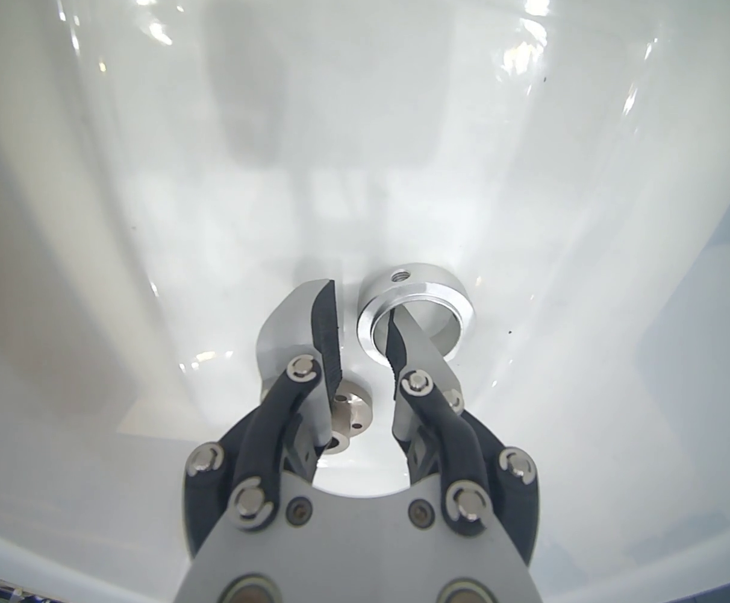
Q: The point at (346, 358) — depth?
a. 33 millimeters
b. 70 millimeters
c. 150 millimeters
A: c
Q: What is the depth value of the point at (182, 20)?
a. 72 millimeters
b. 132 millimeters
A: a
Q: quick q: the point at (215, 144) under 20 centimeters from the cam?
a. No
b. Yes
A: b
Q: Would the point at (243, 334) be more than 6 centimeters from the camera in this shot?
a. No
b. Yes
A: b
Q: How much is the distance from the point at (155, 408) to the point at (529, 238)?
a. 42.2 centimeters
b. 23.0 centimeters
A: b
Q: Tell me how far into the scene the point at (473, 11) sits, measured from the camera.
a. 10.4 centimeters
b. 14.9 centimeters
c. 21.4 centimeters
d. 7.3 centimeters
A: d
